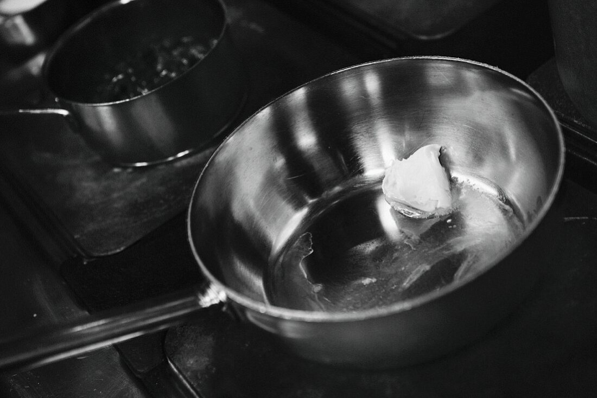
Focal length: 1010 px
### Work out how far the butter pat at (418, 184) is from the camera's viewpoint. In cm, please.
Depth: 65.5 centimeters.

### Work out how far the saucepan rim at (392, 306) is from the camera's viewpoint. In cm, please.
Depth: 52.2 centimeters.

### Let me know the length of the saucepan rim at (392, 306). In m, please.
It comes to about 0.198 meters.

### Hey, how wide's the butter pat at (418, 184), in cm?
I'd estimate 4.5 centimeters.

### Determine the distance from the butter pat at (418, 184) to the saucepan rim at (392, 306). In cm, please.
Best guess: 15.1 centimeters.

